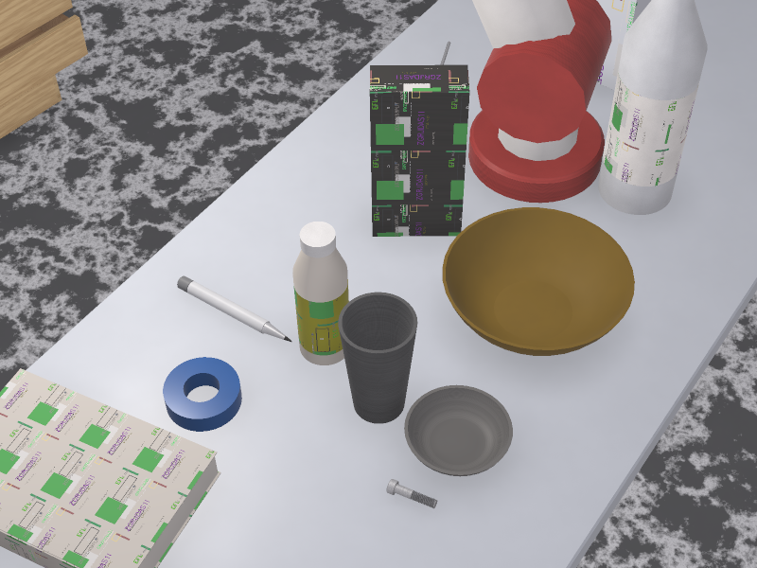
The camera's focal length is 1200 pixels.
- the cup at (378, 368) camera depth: 982 mm
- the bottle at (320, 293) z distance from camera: 1022 mm
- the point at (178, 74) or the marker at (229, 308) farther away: the point at (178, 74)
